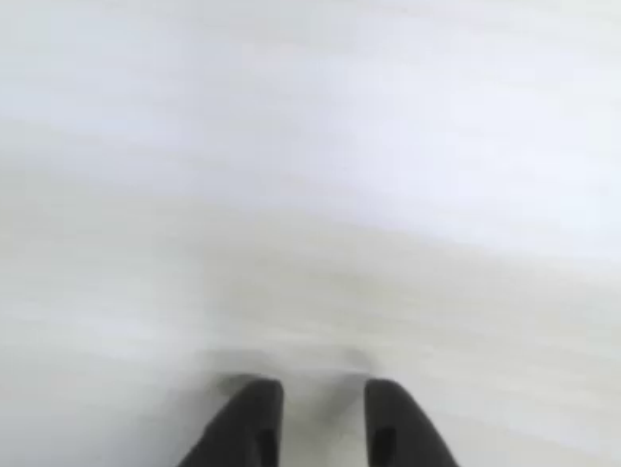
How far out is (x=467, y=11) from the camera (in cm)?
12.5

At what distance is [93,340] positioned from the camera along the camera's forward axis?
0.115 metres

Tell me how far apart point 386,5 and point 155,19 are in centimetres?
5.1

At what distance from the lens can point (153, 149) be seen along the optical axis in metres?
0.117

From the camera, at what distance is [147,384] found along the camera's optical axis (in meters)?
0.117

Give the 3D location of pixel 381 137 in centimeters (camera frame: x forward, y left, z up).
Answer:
(12.3, -1.5, 2.1)

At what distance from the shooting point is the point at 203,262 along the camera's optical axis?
0.388ft

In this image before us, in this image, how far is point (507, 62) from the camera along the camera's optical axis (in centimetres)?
12.6

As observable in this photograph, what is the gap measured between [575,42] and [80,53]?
10.9 cm

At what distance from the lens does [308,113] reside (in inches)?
4.77

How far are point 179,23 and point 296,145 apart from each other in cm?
3.7

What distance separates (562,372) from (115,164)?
0.108m

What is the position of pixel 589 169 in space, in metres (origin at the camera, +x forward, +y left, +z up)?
(0.129, -0.061, 0.014)

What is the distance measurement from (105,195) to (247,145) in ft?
0.107

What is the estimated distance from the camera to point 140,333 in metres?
0.117

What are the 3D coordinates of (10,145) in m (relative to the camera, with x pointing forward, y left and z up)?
(0.113, 0.064, 0.019)

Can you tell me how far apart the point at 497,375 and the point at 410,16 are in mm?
81

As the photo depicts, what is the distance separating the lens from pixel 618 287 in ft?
0.425
